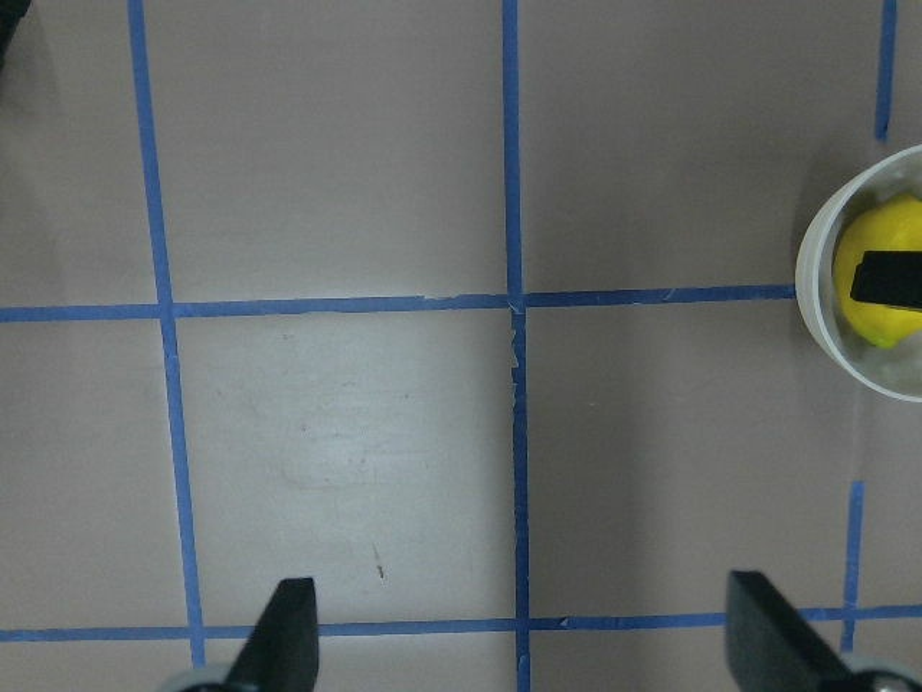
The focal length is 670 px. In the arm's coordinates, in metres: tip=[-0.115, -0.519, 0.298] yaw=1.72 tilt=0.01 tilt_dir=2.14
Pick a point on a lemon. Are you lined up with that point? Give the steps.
Lemon: pixel (891, 227)
Spot straight below the gripper: (482, 383)
Error right in the image ≈ 0.243 m
Error up in the image ≈ 0.098 m
Image right, in the arm's axes = (cos(yaw), sin(yaw)) = (cos(1.72), sin(1.72)) = (-0.149, 0.989)
Image up, in the arm's axes = (-sin(yaw), cos(yaw)) = (-0.989, -0.149)
Move = error right · image right + error up · image up = 0.243 · (-0.149, 0.989) + 0.098 · (-0.989, -0.149) = (-0.133, 0.226) m
Target = tip + move = (-0.115, -0.519) + (-0.133, 0.226) = (-0.248, -0.293) m
Length of the move = √((-0.133)² + 0.226²) = 0.262 m
Lined up (within 0.02 m)? 0.262 ≥ 0.02, so no
